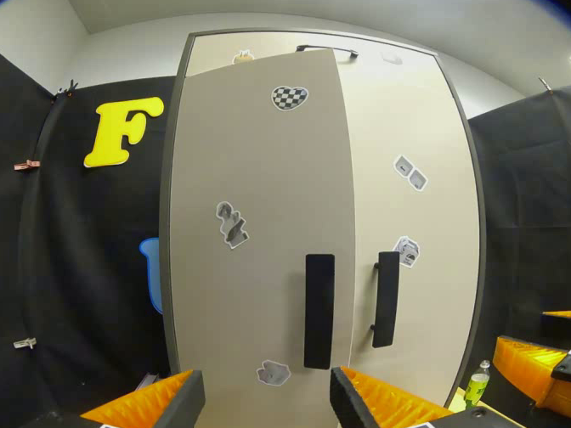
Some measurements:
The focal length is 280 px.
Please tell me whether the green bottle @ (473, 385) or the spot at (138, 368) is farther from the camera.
The spot at (138, 368).

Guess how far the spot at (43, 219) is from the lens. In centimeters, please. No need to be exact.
65 cm.

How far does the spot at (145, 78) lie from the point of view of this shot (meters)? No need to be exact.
0.87 m.

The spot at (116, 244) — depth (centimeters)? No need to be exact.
78 cm.

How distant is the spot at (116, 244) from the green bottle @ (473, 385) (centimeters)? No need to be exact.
120 cm.

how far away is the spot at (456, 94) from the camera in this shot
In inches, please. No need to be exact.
14 in.

